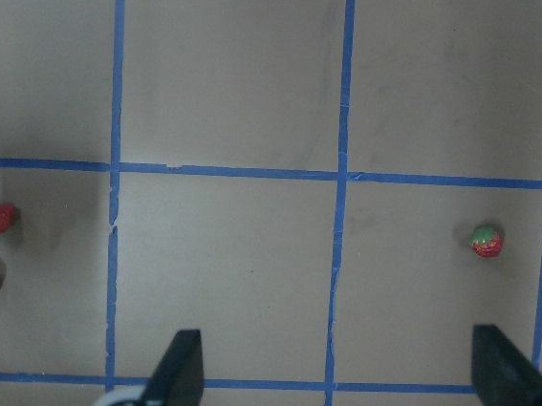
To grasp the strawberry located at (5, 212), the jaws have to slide left.
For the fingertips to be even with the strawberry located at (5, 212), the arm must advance 11 inches.
